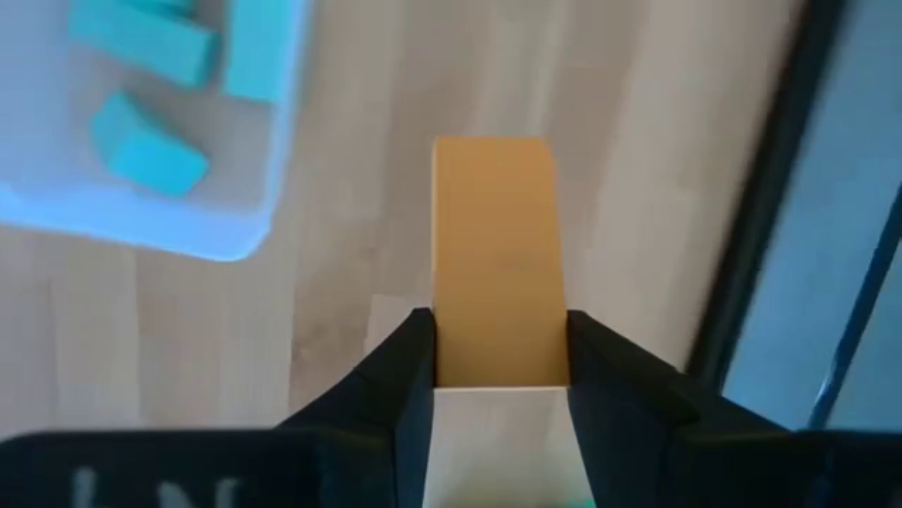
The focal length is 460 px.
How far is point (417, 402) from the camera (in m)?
0.07
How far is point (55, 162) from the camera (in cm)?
24.3
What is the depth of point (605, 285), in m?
0.32
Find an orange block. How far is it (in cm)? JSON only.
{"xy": [492, 254], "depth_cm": 10.3}
